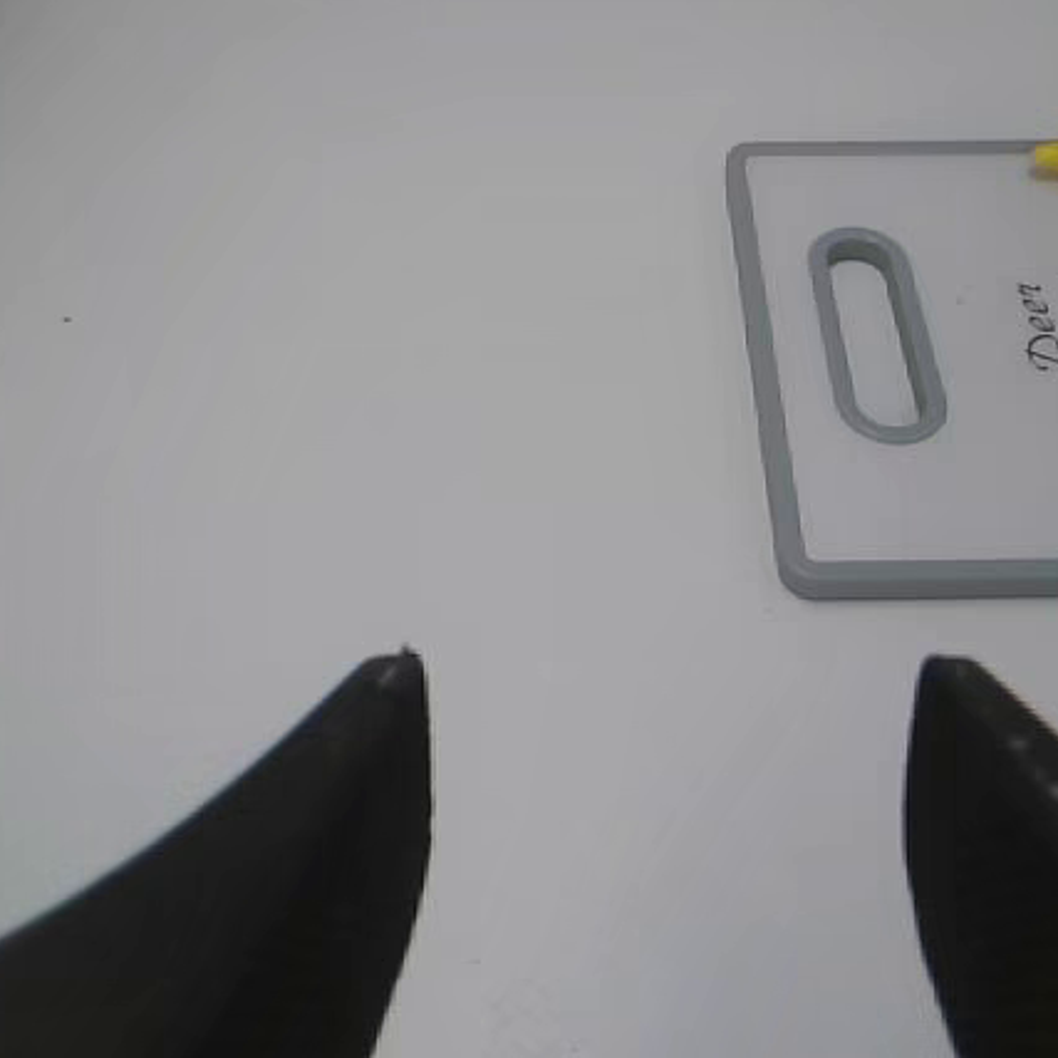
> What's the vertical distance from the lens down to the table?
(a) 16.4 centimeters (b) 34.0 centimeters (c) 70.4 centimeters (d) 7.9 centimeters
b
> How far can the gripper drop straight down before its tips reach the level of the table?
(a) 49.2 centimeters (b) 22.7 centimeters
b
